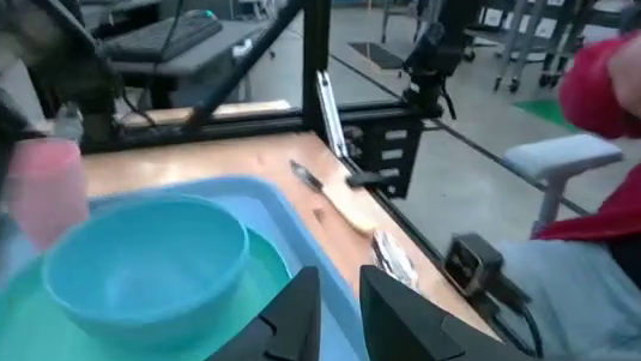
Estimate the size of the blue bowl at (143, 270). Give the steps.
Real span ≈ 14.3 cm
Opposite edges: (46, 262), (238, 276)
Span in pixels = √((238 − 46)² + (276 − 262)²) = 193 px
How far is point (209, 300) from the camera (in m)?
0.27
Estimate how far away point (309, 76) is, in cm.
68.3
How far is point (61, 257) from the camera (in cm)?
29.6
